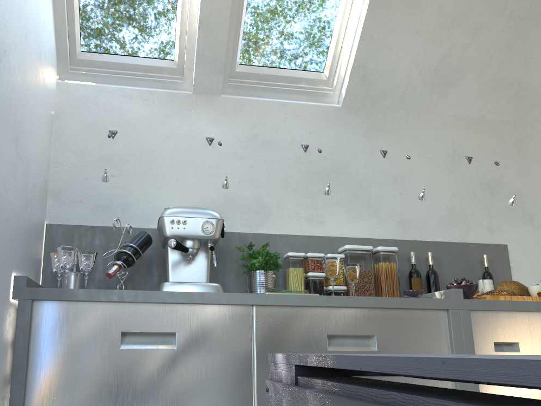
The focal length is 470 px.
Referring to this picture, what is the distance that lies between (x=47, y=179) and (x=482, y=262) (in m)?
2.69

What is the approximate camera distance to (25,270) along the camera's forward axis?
2.08 meters

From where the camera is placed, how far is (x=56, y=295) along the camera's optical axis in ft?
6.21

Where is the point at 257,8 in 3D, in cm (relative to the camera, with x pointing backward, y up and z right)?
(-300, 117, -7)

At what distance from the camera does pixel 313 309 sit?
7.23 ft

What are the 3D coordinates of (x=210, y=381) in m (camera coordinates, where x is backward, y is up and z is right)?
(-1.98, -0.77, -0.26)

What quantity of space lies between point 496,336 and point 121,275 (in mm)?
1883

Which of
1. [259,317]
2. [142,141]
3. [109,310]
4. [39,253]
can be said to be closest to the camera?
[109,310]

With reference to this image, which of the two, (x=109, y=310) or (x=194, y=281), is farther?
(x=194, y=281)

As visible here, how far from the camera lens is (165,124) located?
2873 millimetres

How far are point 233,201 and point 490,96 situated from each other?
1.91m

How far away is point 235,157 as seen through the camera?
293cm

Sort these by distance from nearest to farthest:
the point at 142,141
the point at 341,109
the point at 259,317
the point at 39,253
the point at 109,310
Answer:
the point at 109,310 < the point at 259,317 < the point at 39,253 < the point at 142,141 < the point at 341,109

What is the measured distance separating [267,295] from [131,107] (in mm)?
1468

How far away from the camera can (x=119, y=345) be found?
75.8 inches

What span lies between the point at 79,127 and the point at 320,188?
150 centimetres

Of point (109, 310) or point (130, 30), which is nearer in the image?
point (109, 310)

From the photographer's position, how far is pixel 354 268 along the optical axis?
2.49 m

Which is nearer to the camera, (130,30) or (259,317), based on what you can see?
(259,317)

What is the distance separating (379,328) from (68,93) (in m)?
2.17

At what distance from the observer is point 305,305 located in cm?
217

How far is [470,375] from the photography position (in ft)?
0.98

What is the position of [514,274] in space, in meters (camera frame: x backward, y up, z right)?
(-3.20, -0.46, 1.54)
